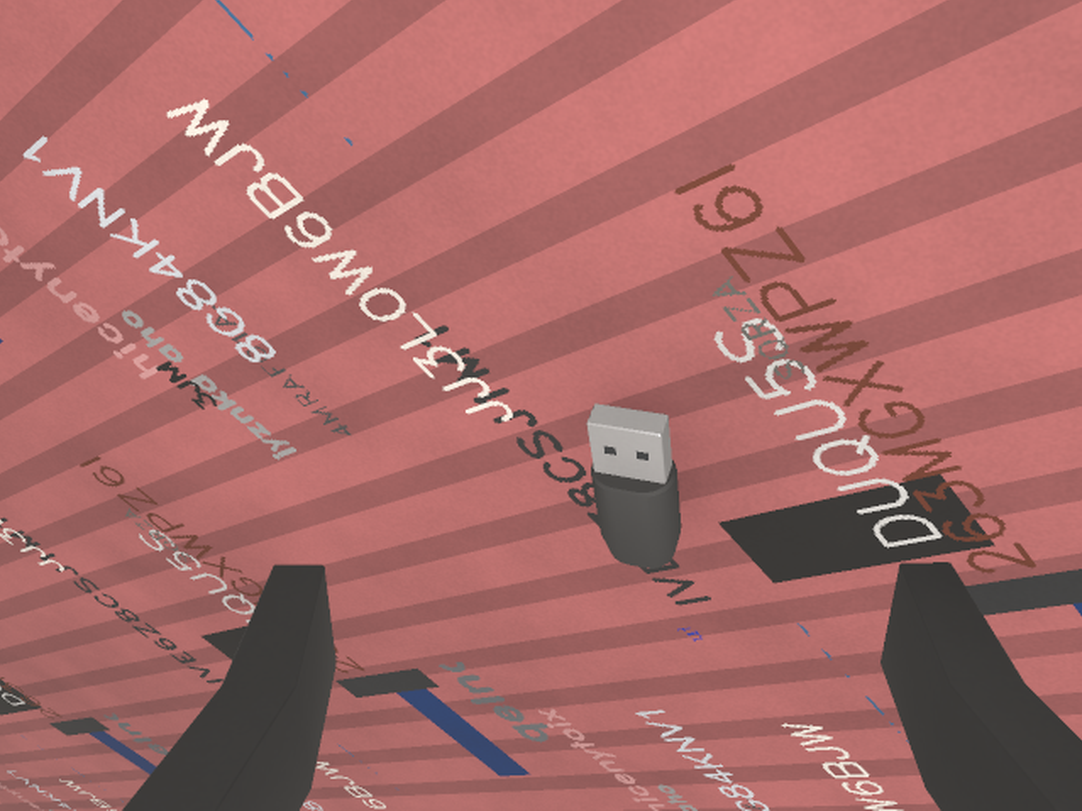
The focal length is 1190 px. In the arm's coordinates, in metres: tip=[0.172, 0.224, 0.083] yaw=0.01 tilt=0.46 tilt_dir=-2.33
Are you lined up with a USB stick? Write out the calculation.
USB stick: pixel (635, 485)
Where the gripper would land: (676, 418)
Offset right in the image ≈ -0.004 m
Offset up in the image ≈ -0.009 m
Image right, in the arm's axes = (cos(yaw), sin(yaw)) = (cos(0.01), sin(0.01)) = (1.000, 0.010)
Image up, in the arm's axes = (-sin(yaw), cos(yaw)) = (-0.010, 1.000)
Move = offset right * image right + offset up * image up = -0.004 * (1.000, 0.010) + (-0.009) * (-0.010, 1.000) = (-0.004, -0.009) m
Target = tip + move = (0.172, 0.224) + (-0.004, -0.009) = (0.168, 0.215) m
Length of the move = sqrt((-0.004)^2 + (-0.009)^2) = 0.010 m
Lined up (within 0.02 m)? 0.010 < 0.02, so yes
